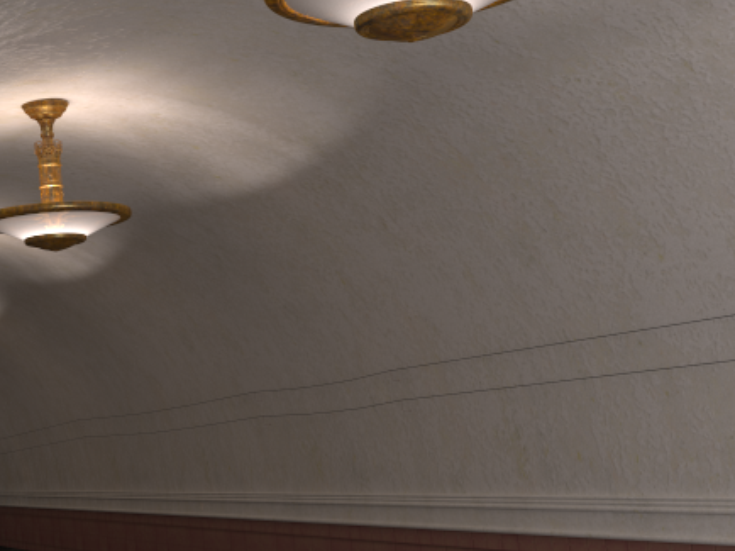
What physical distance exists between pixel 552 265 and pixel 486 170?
2.29 feet

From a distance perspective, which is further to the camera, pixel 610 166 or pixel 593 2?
pixel 610 166

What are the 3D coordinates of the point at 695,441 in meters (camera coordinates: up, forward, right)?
(-0.92, 8.44, 1.78)

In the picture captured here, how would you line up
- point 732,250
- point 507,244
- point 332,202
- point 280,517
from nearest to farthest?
point 732,250 < point 507,244 < point 332,202 < point 280,517

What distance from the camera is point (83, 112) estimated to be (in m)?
9.98

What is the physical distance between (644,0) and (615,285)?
7.15 ft

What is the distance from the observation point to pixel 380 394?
11573mm

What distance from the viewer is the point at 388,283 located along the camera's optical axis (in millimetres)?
10671

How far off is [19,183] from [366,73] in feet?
15.3

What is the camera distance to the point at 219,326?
535 inches

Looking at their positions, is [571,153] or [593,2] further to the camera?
[571,153]

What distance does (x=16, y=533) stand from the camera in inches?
921

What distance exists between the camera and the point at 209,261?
12632mm

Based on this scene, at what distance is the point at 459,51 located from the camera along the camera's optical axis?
311 inches

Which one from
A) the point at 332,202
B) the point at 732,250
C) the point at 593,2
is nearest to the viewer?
the point at 593,2

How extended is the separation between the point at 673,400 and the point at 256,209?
3805 mm

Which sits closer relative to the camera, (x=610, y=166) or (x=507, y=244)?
(x=610, y=166)

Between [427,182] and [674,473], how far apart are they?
228cm

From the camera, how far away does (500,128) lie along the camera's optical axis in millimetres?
8386

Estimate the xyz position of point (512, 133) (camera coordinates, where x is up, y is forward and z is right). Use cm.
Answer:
(76, 836, 77)

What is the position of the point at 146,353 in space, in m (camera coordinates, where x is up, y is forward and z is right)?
(-0.81, 15.63, -2.32)

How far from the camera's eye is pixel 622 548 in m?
9.11

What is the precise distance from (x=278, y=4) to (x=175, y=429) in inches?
432
